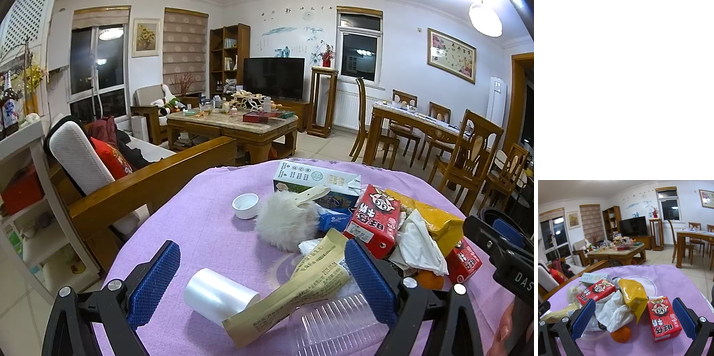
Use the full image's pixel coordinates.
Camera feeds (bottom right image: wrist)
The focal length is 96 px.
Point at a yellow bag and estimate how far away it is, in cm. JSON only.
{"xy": [633, 294], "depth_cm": 17.7}
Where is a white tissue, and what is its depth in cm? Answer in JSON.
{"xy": [615, 312], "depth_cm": 14.9}
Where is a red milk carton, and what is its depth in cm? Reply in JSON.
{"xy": [664, 318], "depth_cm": 14.2}
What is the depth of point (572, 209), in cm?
250.6
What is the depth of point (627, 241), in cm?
201.9
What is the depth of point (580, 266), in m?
2.812
